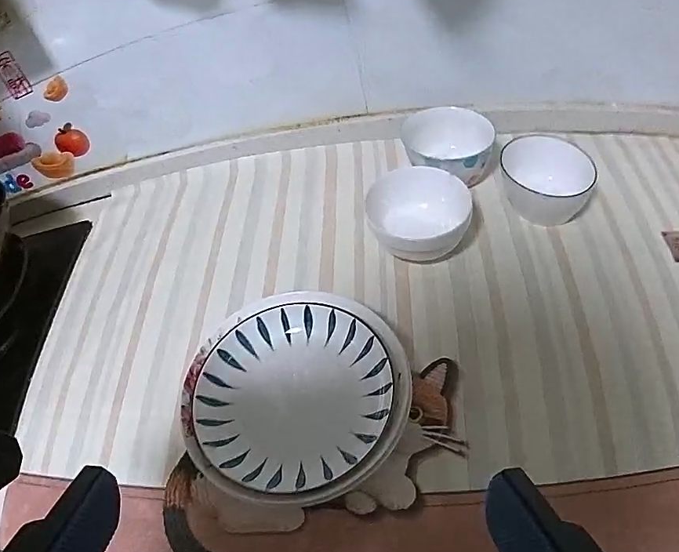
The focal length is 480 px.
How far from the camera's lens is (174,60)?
0.577 metres

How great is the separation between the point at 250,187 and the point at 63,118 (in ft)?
1.065

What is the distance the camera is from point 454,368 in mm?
443

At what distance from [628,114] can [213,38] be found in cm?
59.1

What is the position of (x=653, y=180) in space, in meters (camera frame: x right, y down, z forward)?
(0.433, -0.144, 0.555)

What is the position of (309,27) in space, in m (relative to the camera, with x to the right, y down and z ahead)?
(-0.032, -0.315, 0.550)

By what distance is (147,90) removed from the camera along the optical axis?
61.0 cm

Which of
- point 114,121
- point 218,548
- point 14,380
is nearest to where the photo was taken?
point 218,548

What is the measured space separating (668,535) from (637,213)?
0.383 meters

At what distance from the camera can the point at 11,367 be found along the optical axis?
0.538 meters

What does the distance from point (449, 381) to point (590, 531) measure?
7.58 inches

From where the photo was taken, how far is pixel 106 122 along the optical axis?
648 millimetres

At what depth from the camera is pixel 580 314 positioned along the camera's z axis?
45.3 cm

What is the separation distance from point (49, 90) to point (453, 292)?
0.628 m

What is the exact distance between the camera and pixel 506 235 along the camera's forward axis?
53.2 centimetres

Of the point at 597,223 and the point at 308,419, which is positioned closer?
the point at 308,419

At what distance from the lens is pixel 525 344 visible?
445mm

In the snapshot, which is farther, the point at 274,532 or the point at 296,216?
the point at 296,216

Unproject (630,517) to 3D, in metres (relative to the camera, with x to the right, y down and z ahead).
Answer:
(0.256, 0.194, 0.319)

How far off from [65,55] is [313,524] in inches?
26.05

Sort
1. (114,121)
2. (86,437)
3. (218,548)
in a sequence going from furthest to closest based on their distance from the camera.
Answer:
(114,121), (86,437), (218,548)

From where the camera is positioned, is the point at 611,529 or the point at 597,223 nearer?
the point at 611,529

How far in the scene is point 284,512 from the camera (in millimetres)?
380
